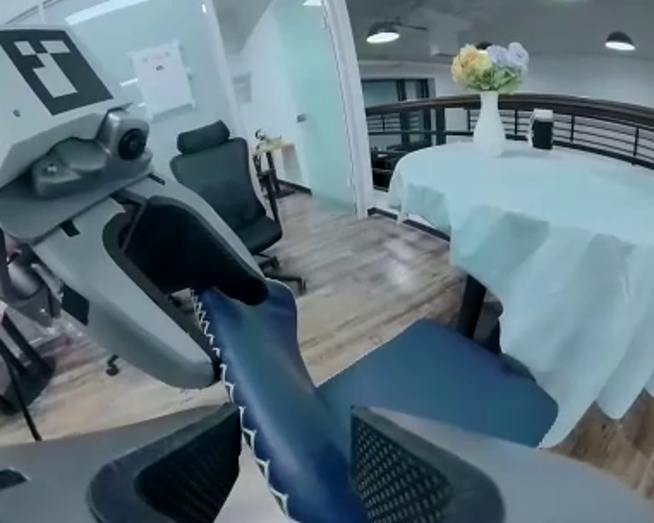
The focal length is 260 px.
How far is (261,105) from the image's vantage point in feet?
11.59

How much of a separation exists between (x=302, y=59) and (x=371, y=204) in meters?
1.60

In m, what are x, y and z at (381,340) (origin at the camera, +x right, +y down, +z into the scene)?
(0.256, 0.359, 1.154)

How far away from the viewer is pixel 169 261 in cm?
15.3

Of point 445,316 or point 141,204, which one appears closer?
point 141,204

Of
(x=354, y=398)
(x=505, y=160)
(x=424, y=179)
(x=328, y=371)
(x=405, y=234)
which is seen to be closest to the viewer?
(x=354, y=398)

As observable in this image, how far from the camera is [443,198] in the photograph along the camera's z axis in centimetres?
50.2

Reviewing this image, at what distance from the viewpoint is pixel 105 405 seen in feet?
3.01

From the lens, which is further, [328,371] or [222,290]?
[328,371]

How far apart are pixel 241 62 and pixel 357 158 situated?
116.58 inches

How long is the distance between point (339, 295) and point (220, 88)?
1600 millimetres

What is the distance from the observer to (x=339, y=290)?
5.098 ft

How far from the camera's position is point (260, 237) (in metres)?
1.32

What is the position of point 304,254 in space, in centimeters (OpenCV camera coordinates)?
(-17.5, -5.4, 204.4)

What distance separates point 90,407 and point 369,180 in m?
2.66

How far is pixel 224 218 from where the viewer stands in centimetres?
153.5

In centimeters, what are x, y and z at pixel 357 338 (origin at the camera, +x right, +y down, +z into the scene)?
(14.9, 36.2, 119.2)

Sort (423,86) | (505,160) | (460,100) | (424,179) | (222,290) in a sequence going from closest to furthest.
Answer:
1. (222,290)
2. (424,179)
3. (505,160)
4. (460,100)
5. (423,86)

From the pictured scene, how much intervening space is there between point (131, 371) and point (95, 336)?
1.53 meters

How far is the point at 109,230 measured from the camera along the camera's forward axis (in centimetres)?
9.2

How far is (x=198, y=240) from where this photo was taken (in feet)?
0.49

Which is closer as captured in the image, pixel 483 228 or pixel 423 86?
pixel 483 228

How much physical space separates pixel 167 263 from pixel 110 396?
1.47 m
